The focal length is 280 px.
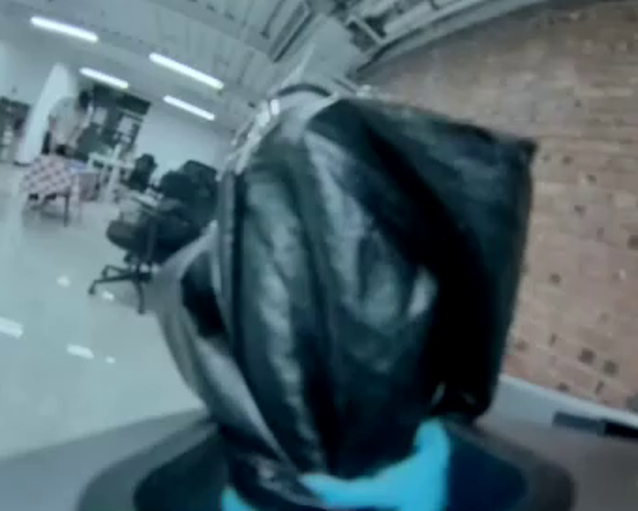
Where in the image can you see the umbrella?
(355, 292)

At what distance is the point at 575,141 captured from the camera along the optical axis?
0.738 metres

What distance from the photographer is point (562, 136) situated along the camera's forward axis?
78.3 cm

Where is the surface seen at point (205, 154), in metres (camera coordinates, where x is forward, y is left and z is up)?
(4.352, 1.860, 1.651)

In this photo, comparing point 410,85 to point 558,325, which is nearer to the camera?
point 558,325

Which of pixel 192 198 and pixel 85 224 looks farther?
pixel 85 224

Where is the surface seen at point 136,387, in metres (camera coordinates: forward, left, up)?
(1.107, 0.848, -0.605)

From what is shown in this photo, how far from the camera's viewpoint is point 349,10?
1.914 metres

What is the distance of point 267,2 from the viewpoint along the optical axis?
2301mm

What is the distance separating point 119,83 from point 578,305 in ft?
20.382

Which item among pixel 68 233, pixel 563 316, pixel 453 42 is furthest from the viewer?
pixel 68 233

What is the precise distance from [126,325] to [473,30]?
8.970 ft

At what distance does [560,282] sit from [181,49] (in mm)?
5185

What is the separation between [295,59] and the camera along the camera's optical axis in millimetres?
2677

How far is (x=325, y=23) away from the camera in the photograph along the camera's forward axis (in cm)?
191.8

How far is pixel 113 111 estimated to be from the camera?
407.4 centimetres

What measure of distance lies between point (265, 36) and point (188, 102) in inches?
74.99

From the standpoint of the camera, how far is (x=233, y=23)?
8.939 feet
